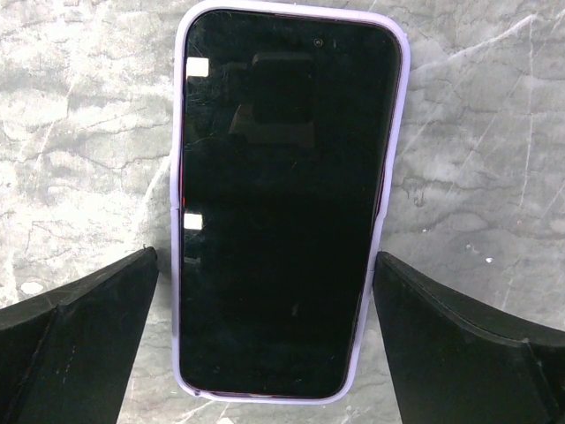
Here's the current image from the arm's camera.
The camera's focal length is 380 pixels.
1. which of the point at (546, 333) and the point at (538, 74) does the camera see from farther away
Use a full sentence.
Out of the point at (546, 333) and the point at (538, 74), the one further from the camera is the point at (538, 74).
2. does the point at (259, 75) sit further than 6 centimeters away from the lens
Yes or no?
yes
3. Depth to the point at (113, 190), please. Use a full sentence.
Relative to the camera, the point at (113, 190) sits at a depth of 14.4 centimeters.
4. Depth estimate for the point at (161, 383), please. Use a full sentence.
Relative to the camera, the point at (161, 383) sits at a depth of 17.1 centimeters.
